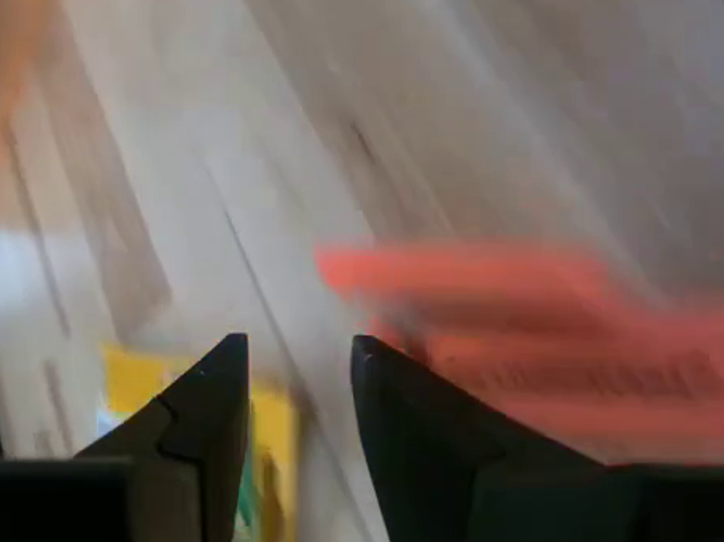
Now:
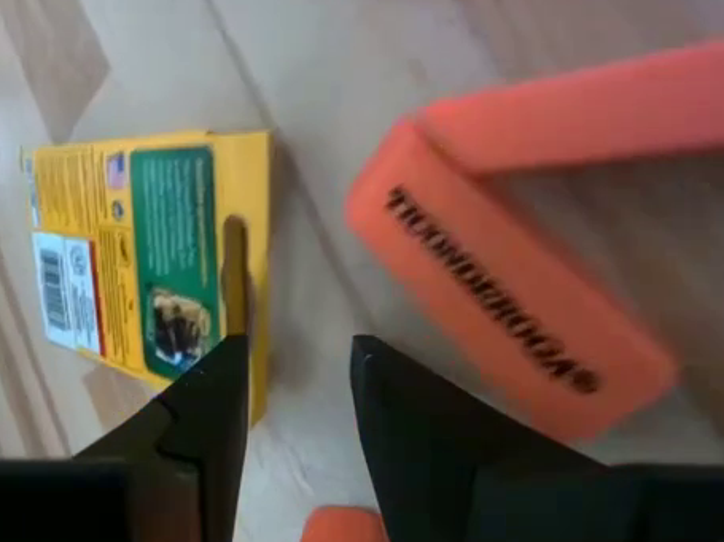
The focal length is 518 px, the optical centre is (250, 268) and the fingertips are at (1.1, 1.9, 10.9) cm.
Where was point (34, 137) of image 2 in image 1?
[103, 328]
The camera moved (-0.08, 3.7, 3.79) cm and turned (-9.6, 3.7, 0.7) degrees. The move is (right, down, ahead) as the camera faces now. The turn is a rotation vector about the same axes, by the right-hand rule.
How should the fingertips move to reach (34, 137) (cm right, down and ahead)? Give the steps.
In image 1: (103, 328)
Lens distortion: small
With the camera's turn undone = (103, 328) rotated by (9.6, -3.7, -0.7) degrees = (67, 243)
Parallax in y = 243 − 137 = 106 px
Pixels from centre = 243 − 268 = -25 px
Depth = (focal length × move down − pixels from centre × move ahead) / parallax = (518 × 3.7 − (-25) × 3.79) / 106 = (1916.6 − (-94.75)) / 106 = 2011.35 / 106 = 19.0 cm
Right of the camera = (x − centre x) × depth / focal length = (34 − 250) × 19.0 / 518 = -7.9 cm
Down from the camera = (y − centre y) × depth / focal length = (137 − 268) × 19.0 / 518 = -4.8 cm
Offset = (right, down, depth) − fingertips = (-7.9, -4.8, 19.0) − (1.1, 1.9, 10.9) = (-9.0, -6.7, 8.1) cm
If I closed now, would that point be between the fingertips? no
